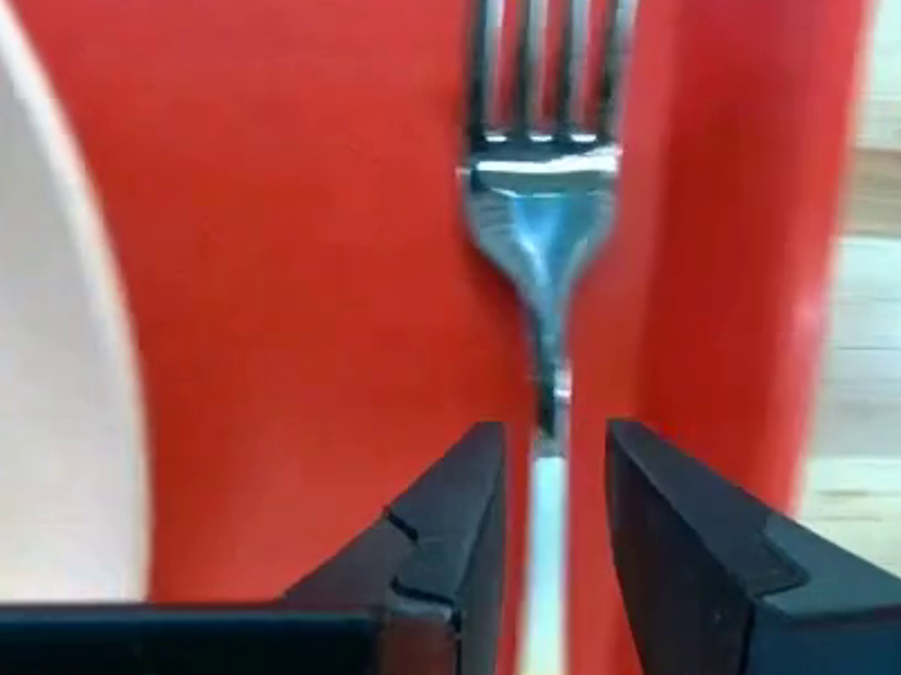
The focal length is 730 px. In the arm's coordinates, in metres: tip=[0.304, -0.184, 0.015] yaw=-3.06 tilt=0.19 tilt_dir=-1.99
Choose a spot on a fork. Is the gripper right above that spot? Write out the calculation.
Fork: at (541, 162)
Where the gripper would land: (541, 409)
Offset right in the picture ≈ -0.001 m
Offset up in the picture ≈ 0.042 m
Picture right, in the arm's axes = (cos(yaw), sin(yaw)) = (cos(-3.06), sin(-3.06)) = (-0.997, -0.082)
Picture up, in the arm's axes = (-sin(yaw), cos(yaw)) = (0.082, -0.997)
Move = offset right × picture right + offset up × picture up = -0.001 × (-0.997, -0.082) + 0.042 × (0.082, -0.997) = (0.004, -0.042) m
Goal = tip + move = (0.304, -0.184) + (0.004, -0.042) = (0.308, -0.226) m
Length of the move = √(0.004² + (-0.042)²) = 0.042 m
Lined up (within 0.02 m)? 0.042 ≥ 0.02, so no
